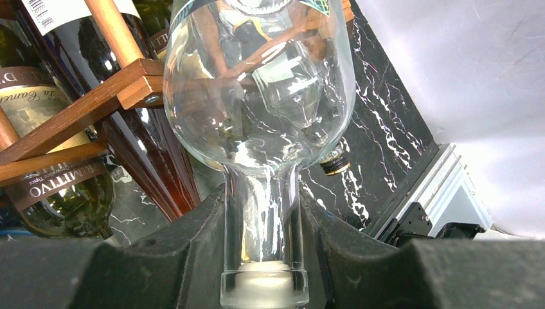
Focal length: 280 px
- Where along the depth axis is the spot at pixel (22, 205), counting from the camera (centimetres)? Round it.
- The depth is 21 cm.
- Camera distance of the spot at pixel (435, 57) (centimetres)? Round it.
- It's 54 cm away.
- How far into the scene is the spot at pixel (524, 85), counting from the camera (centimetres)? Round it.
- It's about 47 cm away.
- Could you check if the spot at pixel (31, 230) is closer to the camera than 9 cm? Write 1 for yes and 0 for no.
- 0
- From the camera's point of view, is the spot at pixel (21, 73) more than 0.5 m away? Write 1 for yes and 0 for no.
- 0
